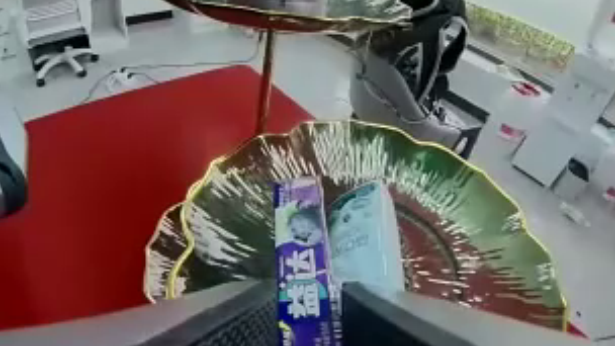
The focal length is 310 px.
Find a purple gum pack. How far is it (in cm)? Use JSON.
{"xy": [304, 282], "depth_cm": 10.3}
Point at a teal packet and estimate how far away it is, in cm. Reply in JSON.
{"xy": [369, 235], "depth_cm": 13.4}
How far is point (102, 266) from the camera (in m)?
0.278
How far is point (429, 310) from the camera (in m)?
0.081
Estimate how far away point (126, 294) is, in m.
0.262
